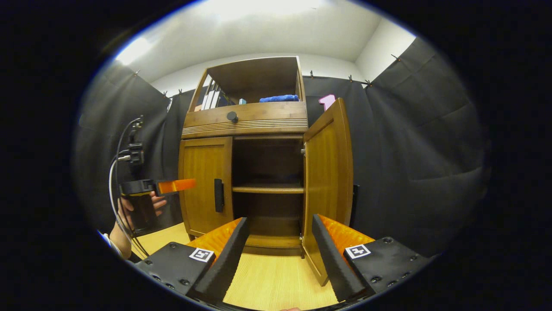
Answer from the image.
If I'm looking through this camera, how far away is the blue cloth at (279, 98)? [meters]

0.554 meters

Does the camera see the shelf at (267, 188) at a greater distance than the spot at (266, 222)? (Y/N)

N

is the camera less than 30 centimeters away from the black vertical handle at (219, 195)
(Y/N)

N

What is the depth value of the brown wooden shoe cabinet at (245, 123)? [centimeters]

51.6 centimeters

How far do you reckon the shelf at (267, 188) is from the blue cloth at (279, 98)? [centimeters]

43.5 centimeters

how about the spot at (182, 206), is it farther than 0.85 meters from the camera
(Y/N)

N

